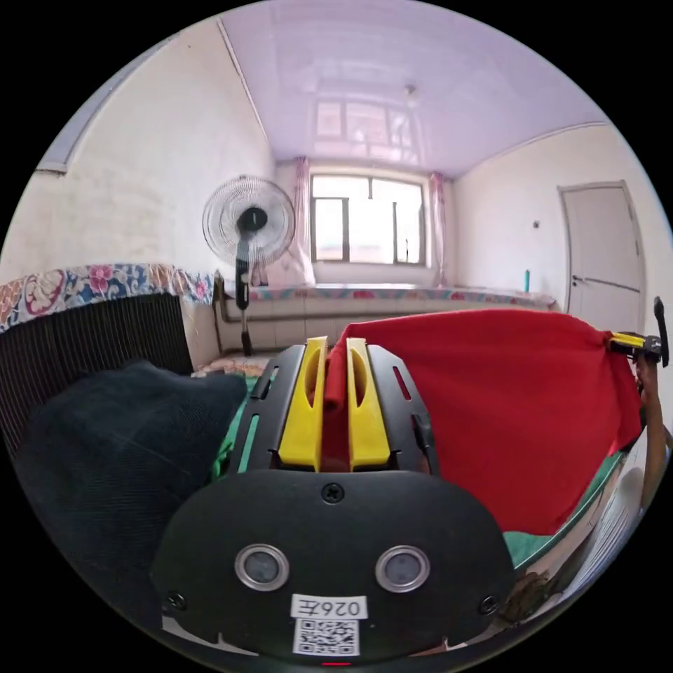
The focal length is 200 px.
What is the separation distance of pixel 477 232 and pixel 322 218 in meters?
3.839

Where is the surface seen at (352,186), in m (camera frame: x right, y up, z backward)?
(0.371, 4.028, -4.164)

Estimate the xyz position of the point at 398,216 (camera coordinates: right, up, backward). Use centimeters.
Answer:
(158.6, 333.7, -448.0)

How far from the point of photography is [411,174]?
12.886 ft

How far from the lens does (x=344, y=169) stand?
3957 millimetres

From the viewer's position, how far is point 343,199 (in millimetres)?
4247

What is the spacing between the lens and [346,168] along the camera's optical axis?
3943 mm

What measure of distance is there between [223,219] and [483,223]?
16.943ft

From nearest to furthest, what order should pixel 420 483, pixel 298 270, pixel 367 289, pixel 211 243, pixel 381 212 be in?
pixel 420 483 → pixel 211 243 → pixel 367 289 → pixel 298 270 → pixel 381 212

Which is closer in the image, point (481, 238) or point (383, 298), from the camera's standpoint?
point (383, 298)

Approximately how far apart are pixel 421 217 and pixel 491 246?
2084 mm

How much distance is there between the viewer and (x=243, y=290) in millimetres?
1368

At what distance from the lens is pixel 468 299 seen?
2026mm

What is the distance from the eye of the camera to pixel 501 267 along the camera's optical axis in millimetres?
3171

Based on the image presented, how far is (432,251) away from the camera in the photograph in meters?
4.587

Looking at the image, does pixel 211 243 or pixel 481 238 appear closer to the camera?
pixel 211 243

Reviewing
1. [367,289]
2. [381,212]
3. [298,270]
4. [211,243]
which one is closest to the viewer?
[211,243]

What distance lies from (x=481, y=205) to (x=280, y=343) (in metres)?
5.301

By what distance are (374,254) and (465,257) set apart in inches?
95.43

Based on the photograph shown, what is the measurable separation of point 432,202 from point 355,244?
2495mm

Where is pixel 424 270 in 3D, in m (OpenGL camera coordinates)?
(2.265, 1.907, -4.738)

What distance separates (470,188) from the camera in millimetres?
3402

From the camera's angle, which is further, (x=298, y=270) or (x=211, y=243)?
(x=298, y=270)
